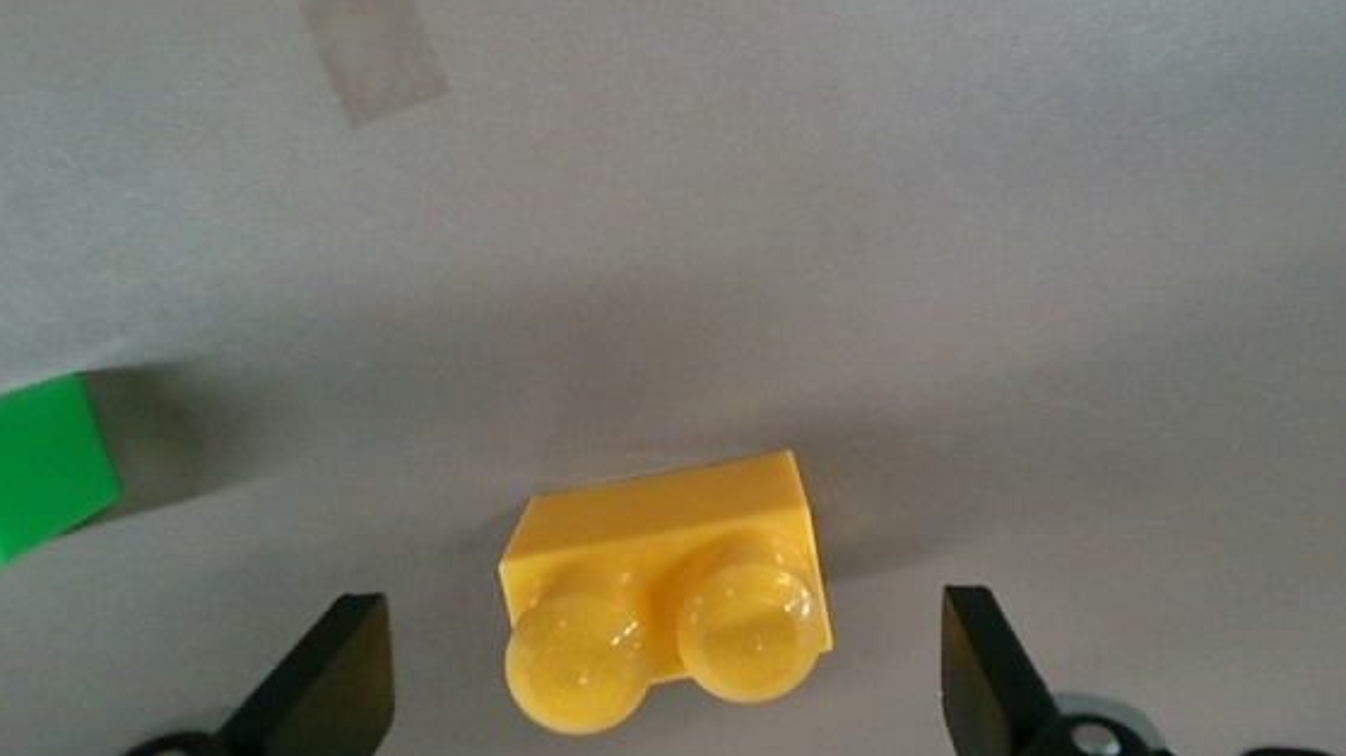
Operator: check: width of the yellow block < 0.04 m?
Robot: No.
